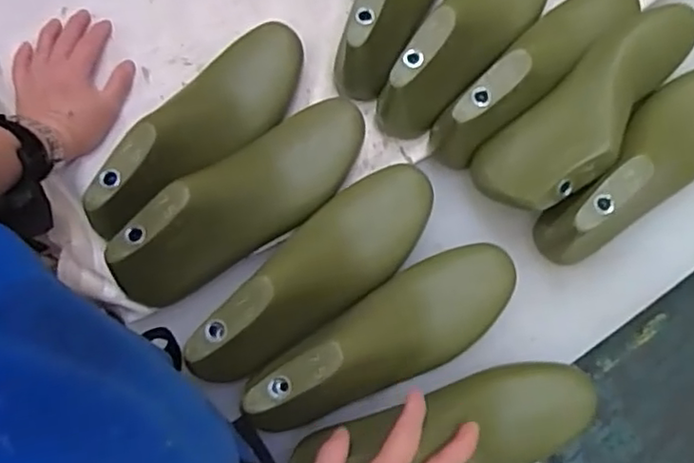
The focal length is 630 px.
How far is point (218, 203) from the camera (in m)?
0.486
